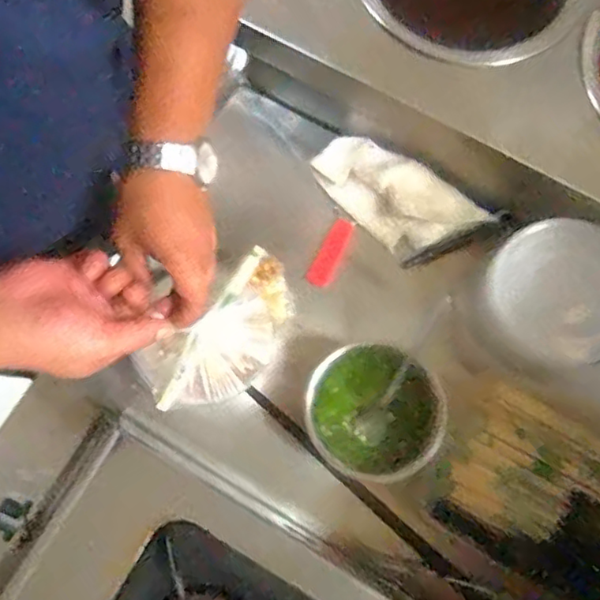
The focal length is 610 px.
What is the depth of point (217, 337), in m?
0.58
